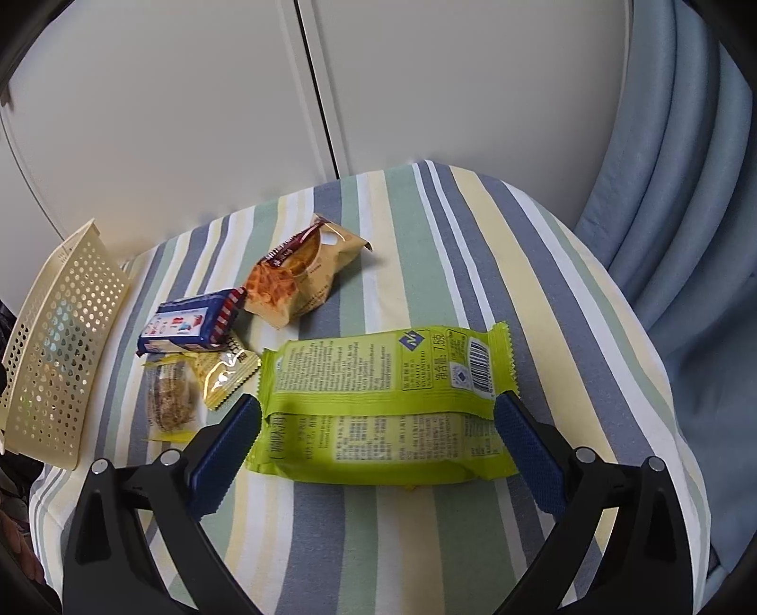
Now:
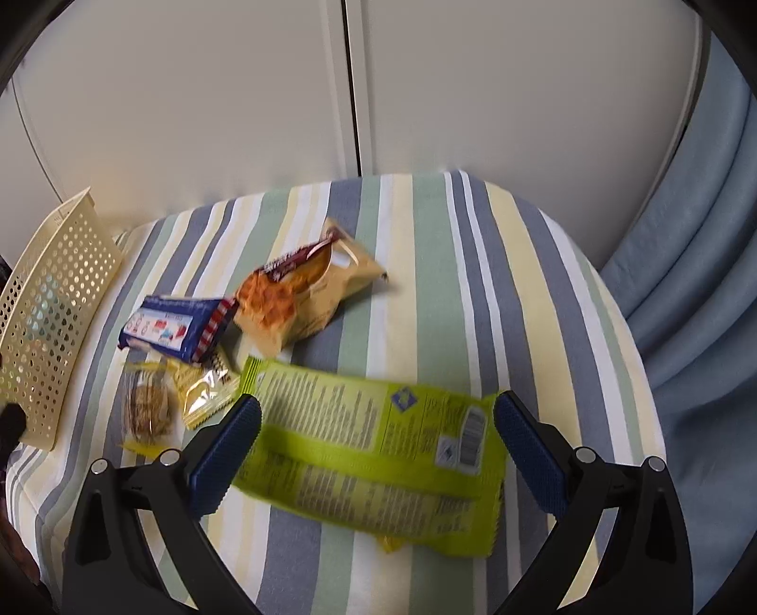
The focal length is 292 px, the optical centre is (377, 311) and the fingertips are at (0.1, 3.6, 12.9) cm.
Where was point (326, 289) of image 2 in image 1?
[321, 267]
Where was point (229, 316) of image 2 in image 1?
[240, 304]
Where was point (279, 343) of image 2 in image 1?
[287, 315]
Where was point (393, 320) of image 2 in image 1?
[383, 287]
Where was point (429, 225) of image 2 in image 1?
[404, 209]
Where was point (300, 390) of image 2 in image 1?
[319, 356]
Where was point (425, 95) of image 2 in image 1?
[384, 100]
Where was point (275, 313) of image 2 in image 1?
[279, 291]
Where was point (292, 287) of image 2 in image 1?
[291, 270]
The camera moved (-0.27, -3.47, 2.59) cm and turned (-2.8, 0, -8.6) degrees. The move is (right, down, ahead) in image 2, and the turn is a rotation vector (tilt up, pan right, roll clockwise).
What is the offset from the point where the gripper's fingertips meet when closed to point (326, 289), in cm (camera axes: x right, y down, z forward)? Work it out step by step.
Match in image 1: (321, 267)
Lens distortion: small
Corrected for the turn = (321, 267) rotated by (2.8, 0, 8.6) degrees = (329, 244)
Disparity in y = 244 - 289 = -45 px
Pixels from centre = 244 - 311 = -67 px
Depth = (focal length · move down - pixels from centre · move ahead) / disparity = (292 · (-3.47) - (-67) · 2.59) / (-45) = (-1013.24 - (-173.53)) / (-45) = -839.71 / (-45) = 18.7 cm
Right of the camera = (x - centre x) · depth / focal length = (326 - 377) · 18.7 / 292 = -3.3 cm
Down from the camera = (y - centre y) · depth / focal length = (289 - 311) · 18.7 / 292 = -1.4 cm
Offset = (right, down, depth) - fingertips = (-3.3, -1.4, 18.7) - (0.1, 3.6, 12.9) = (-3.4, -5.0, 5.8) cm
Would the fingertips close on that exact spot? no
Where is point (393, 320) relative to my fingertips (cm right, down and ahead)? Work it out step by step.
Match in image 1: (383, 287)
Lens distortion: small
Corrected for the turn = (383, 287) rotated by (2.8, 0, 8.6) degrees = (388, 274)
Disparity in y = 274 - 320 = -46 px
Pixels from centre = 274 - 311 = -37 px
Depth = (focal length · move down - pixels from centre · move ahead) / disparity = (292 · (-3.47) - (-37) · 2.59) / (-46) = (-1013.24 - (-95.83)) / (-46) = -917.41 / (-46) = 19.9 cm
Right of the camera = (x - centre x) · depth / focal length = (393 - 377) · 19.9 / 292 = 1.1 cm
Down from the camera = (y - centre y) · depth / focal length = (320 - 311) · 19.9 / 292 = 0.6 cm
Offset = (right, down, depth) - fingertips = (1.1, 0.6, 19.9) - (0.1, 3.6, 12.9) = (1.0, -3.0, 7.0) cm
Would the fingertips close on that exact spot? no
